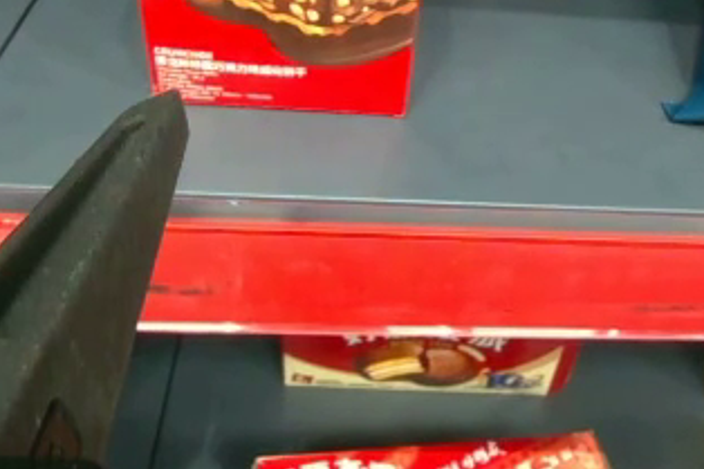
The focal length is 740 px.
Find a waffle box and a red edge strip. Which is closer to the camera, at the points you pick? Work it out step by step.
Waffle box: at (357, 362), depth ≈ 68.5 cm
Red edge strip: at (272, 277), depth ≈ 27.4 cm
Compare the depths: 27.4 < 68.5
Answer: red edge strip
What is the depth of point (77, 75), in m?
0.32
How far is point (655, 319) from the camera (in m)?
0.30
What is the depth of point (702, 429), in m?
0.71
